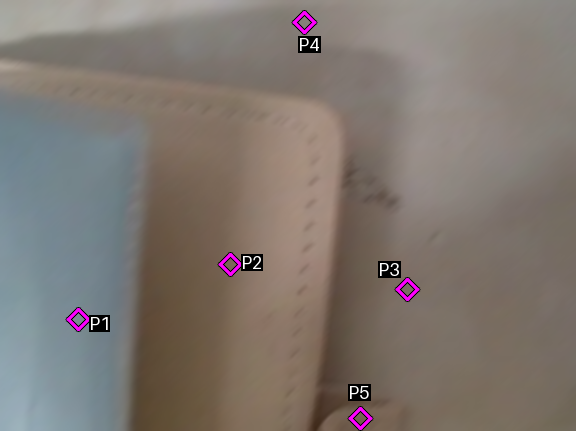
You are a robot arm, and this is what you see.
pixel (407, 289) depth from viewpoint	9.4 cm.
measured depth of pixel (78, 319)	9.8 cm.
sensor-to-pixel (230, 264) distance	9.9 cm.
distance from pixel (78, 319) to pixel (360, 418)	4.4 cm.
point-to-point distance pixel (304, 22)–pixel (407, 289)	4.1 cm.
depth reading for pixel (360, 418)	9.7 cm.
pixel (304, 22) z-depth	9.5 cm.
